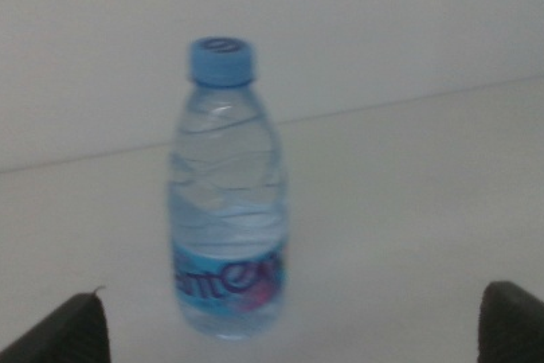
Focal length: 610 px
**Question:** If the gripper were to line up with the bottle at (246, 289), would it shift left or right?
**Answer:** Left!

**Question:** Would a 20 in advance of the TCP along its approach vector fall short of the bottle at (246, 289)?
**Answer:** No

